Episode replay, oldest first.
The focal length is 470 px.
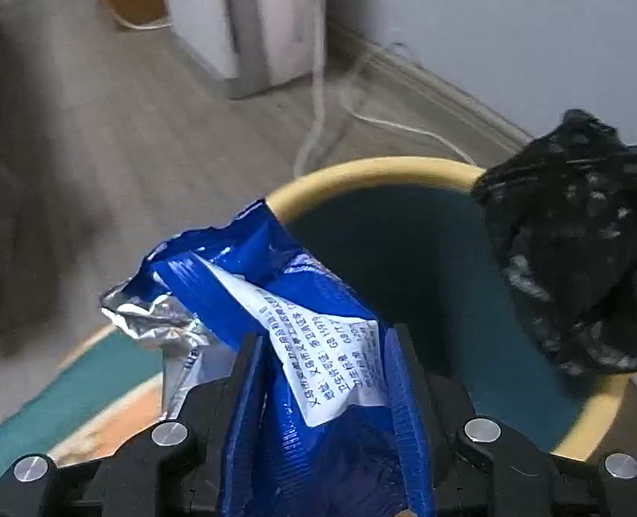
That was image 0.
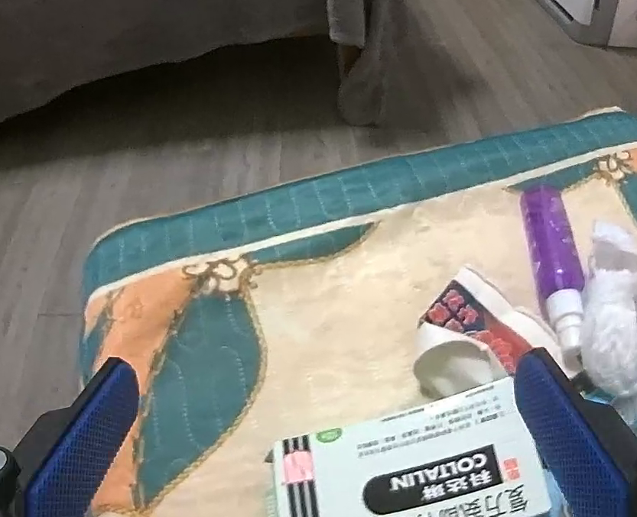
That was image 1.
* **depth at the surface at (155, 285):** 31 centimeters
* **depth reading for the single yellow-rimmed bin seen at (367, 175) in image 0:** 34 centimeters
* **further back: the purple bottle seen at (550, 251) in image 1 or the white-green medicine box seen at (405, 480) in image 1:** The purple bottle
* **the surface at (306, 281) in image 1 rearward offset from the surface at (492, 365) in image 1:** 8 centimeters
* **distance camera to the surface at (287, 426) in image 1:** 26 centimeters
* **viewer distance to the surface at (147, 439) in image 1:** 25 centimeters
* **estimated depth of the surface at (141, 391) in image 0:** 27 centimeters
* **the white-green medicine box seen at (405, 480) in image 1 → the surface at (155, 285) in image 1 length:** 21 centimeters
